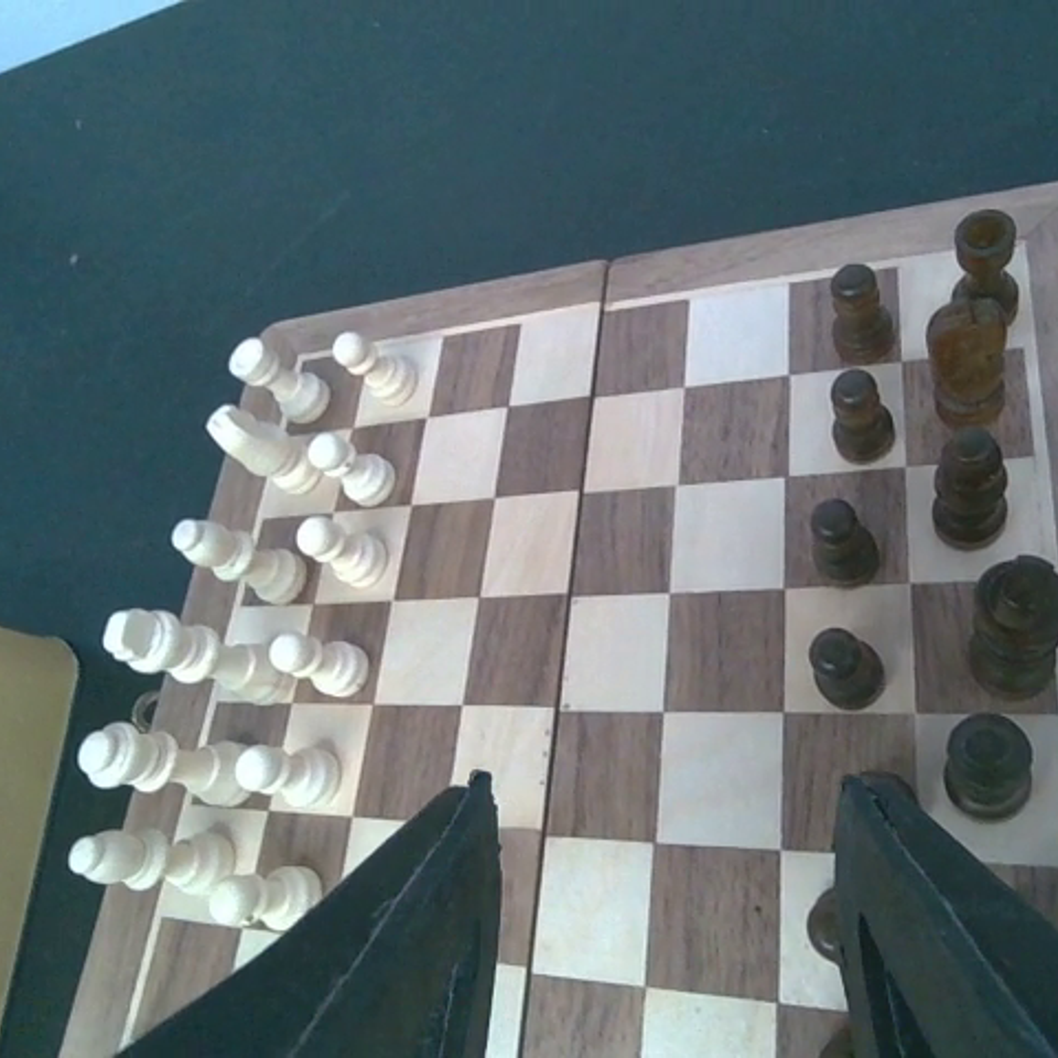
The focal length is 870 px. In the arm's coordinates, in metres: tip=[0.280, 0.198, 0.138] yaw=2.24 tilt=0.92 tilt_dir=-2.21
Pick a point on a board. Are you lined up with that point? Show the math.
Board: at (653, 728)
Where the gripper would land if it went straight down: (821, 875)
Gap right in the image ≈ -0.038 m
Gap up in the image ≈ 0.034 m
Image right, in the arm's axes = (cos(yaw), sin(yaw)) = (cos(2.24), sin(2.24)) = (-0.620, 0.784)
Image up, in the arm's axes = (-sin(yaw), cos(yaw)) = (-0.784, -0.620)
Move = gap right × image right + gap up × image up = -0.038 × (-0.620, 0.784) + 0.034 × (-0.784, -0.620) = (-0.003, -0.051) m
New position = tip + move = (0.280, 0.198) + (-0.003, -0.051) = (0.277, 0.147) m
Distance to move = √((-0.003)² + (-0.051)²) = 0.051 m
Lined up (within 0.02 m)? 0.051 ≥ 0.02, so no
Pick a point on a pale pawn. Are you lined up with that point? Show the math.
Pale pawn: at (393, 380)
Where the gripper would land if it went straight down: (821, 875)
Gap right in the image ≈ -0.123 m
Gap up in the image ≈ 0.148 m
Image right, in the arm's axes = (cos(yaw), sin(yaw)) = (cos(2.24), sin(2.24)) = (-0.620, 0.784)
Image up, in the arm's axes = (-sin(yaw), cos(yaw)) = (-0.784, -0.620)
Move = gap right × image right + gap up × image up = -0.123 × (-0.620, 0.784) + 0.148 × (-0.784, -0.620) = (-0.040, -0.188) m
New position = tip + move = (0.280, 0.198) + (-0.040, -0.188) = (0.240, 0.010) m
Distance to move = √((-0.040)² + (-0.188)²) = 0.192 m
Lined up (within 0.02 m)? 0.192 ≥ 0.02, so no
